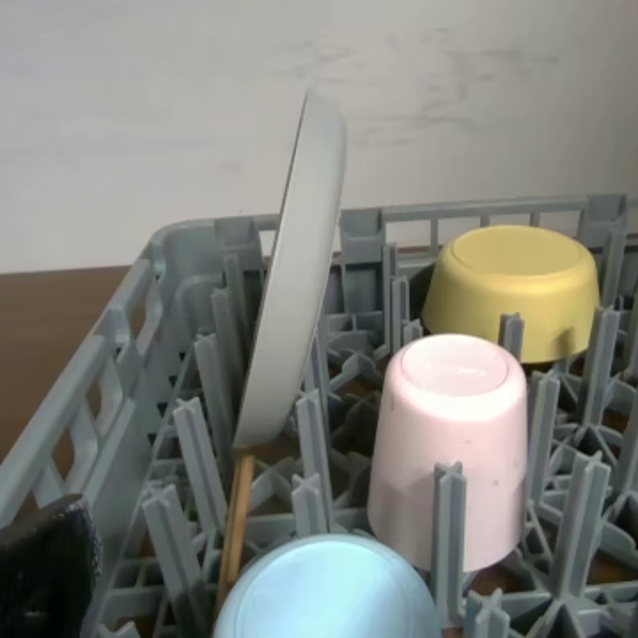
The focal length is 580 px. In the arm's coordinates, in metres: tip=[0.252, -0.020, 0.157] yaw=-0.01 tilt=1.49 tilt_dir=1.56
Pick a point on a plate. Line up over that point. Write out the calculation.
Plate: pixel (296, 266)
Where the gripper would land: below the image
Gap right in the image ≈ -0.030 m
Gap up in the image ≈ 0.144 m
Image right, in the arm's axes = (cos(yaw), sin(yaw)) = (cos(-0.01), sin(-0.01)) = (1.000, -0.010)
Image up, in the arm's axes = (-sin(yaw), cos(yaw)) = (0.010, 1.000)
Move = gap right × image right + gap up × image up = -0.030 × (1.000, -0.010) + 0.144 × (0.010, 1.000) = (-0.029, 0.144) m
Goal = tip + move = (0.252, -0.020) + (-0.029, 0.144) = (0.223, 0.124) m
Length of the move = √((-0.029)² + 0.144²) = 0.147 m
Already lined up (within 0.02 m)? 0.147 ≥ 0.02, so no
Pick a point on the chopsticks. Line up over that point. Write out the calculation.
Chopsticks: pixel (234, 514)
Where the gripper would land: below the image
Gap right in the image ≈ -0.075 m
Gap up in the image ≈ 0.136 m
Image right, in the arm's axes = (cos(yaw), sin(yaw)) = (cos(-0.01), sin(-0.01)) = (1.000, -0.010)
Image up, in the arm's axes = (-sin(yaw), cos(yaw)) = (0.010, 1.000)
Move = gap right × image right + gap up × image up = -0.075 × (1.000, -0.010) + 0.136 × (0.010, 1.000) = (-0.074, 0.137) m
Goal = tip + move = (0.252, -0.020) + (-0.074, 0.137) = (0.178, 0.117) m
Length of the move = √((-0.074)² + 0.137²) = 0.156 m
Already lined up (within 0.02 m)? 0.156 ≥ 0.02, so no
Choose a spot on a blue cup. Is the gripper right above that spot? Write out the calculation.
Blue cup: pixel (330, 594)
Where the gripper would land: below the image
Gap right in the image ≈ -0.013 m
Gap up in the image ≈ 0.035 m
Image right, in the arm's axes = (cos(yaw), sin(yaw)) = (cos(-0.01), sin(-0.01)) = (1.000, -0.010)
Image up, in the arm's axes = (-sin(yaw), cos(yaw)) = (0.010, 1.000)
Move = gap right × image right + gap up × image up = -0.013 × (1.000, -0.010) + 0.035 × (0.010, 1.000) = (-0.013, 0.035) m
Goal = tip + move = (0.252, -0.020) + (-0.013, 0.035) = (0.239, 0.015) m
Length of the move = √((-0.013)² + 0.035²) = 0.037 m
Lined up (within 0.02 m)? 0.037 ≥ 0.02, so no
